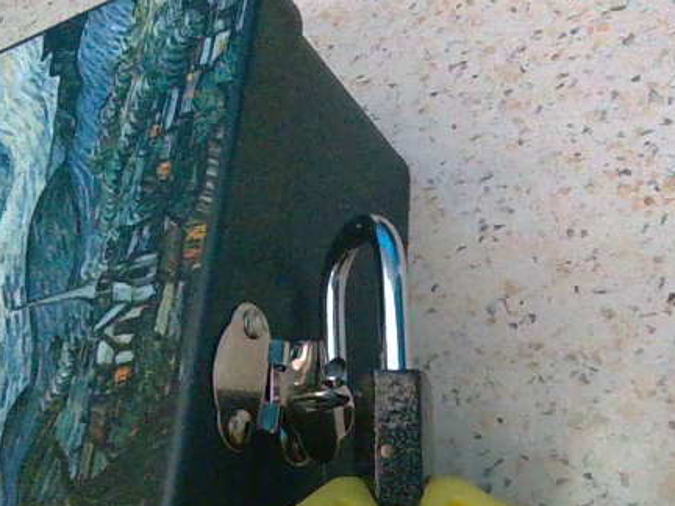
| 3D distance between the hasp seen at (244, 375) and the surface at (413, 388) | 2.7 cm |
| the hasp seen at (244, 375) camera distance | 9.6 cm |
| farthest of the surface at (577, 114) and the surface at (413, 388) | The surface at (577, 114) |
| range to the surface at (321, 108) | 13.3 cm |
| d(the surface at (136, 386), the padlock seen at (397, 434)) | 3.8 cm |
